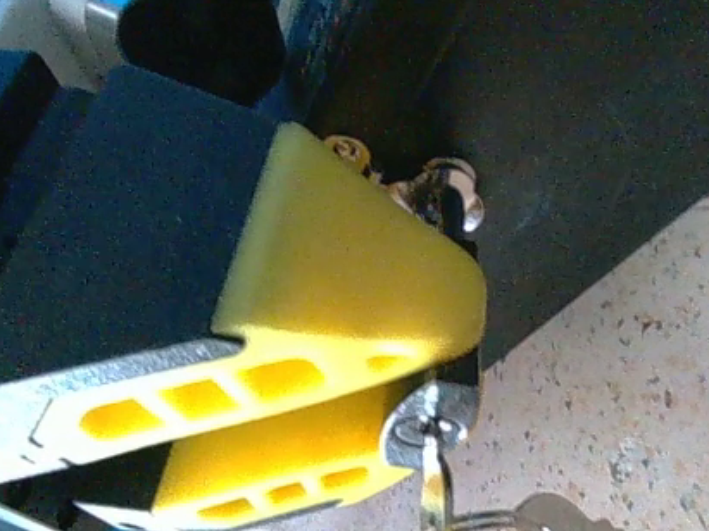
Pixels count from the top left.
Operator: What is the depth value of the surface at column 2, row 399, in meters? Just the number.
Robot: 0.082
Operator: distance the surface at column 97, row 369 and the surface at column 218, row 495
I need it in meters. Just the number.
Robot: 0.051
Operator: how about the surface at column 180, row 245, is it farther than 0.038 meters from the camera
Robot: Yes.
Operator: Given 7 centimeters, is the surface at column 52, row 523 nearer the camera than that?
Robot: No.
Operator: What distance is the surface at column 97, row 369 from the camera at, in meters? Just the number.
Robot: 0.080
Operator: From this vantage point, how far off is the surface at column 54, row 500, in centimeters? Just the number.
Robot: 12.5
